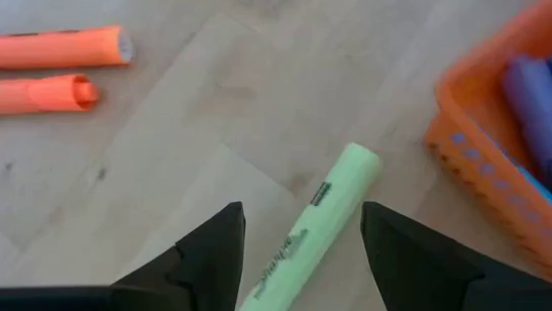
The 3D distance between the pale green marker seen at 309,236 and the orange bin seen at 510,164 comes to 77mm.
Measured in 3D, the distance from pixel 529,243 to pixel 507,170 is 58mm.
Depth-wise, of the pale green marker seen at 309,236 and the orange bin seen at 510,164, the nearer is the orange bin.
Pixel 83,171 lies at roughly 167mm from the camera.
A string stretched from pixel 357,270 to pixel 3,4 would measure 246mm.
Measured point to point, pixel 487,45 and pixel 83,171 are 185mm apart.
